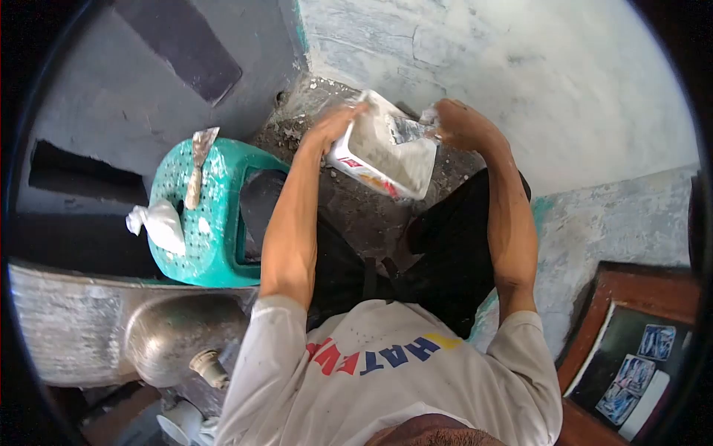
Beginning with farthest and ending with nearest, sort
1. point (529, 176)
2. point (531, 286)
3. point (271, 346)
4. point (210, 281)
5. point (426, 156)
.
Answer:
point (529, 176)
point (426, 156)
point (210, 281)
point (531, 286)
point (271, 346)

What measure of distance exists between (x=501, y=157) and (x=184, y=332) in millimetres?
732

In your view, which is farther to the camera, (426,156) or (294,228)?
(426,156)

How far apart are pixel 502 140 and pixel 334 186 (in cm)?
65.2

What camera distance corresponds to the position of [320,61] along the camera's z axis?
0.74m

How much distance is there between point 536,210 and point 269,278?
3.271ft

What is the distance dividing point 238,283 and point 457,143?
48.8cm

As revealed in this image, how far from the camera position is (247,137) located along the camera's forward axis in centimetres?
78.9

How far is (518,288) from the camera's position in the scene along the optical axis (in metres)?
0.28

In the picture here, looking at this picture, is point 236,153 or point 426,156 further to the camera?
point 426,156

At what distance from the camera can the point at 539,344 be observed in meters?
0.19

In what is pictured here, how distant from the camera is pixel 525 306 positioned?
10.39 inches

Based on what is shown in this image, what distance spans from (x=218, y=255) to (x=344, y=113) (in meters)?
0.35

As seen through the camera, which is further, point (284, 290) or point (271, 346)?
point (284, 290)

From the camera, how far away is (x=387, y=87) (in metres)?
0.76

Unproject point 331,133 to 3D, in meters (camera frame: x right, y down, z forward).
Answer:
(-0.049, -0.168, 0.385)

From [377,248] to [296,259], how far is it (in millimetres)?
550

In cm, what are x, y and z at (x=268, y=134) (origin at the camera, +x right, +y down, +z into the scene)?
(-37.1, -38.5, 84.2)

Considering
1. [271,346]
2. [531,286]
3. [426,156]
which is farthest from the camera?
[426,156]

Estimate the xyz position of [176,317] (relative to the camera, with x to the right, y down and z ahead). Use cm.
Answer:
(-43.1, 21.3, 38.4)

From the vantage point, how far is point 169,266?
0.36 meters

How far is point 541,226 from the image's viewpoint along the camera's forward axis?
0.68 meters

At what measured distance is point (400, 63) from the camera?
58.5 centimetres
